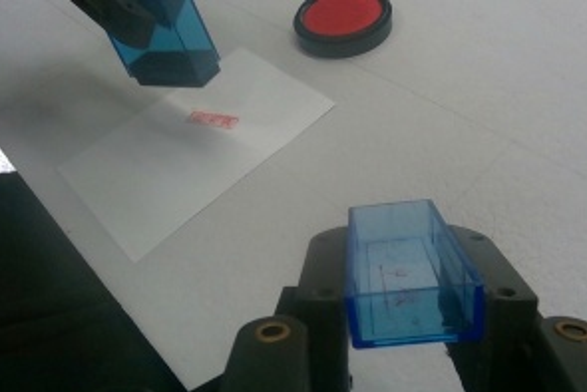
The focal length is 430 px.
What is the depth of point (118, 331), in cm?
20.5
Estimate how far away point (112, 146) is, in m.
0.274
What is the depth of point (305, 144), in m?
0.252
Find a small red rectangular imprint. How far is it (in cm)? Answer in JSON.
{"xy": [207, 118], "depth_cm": 27.7}
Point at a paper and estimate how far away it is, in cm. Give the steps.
Pixel: (174, 156)
Endpoints: (96, 215), (279, 71)
Size in pixels = √((279 − 96)² + (215 − 71)²) = 233 px
Physical size ≈ 14.5 cm
Distance = focal length × physical size ÷ size in pixels = 430 × 14.5 ÷ 233 = 26.8 cm
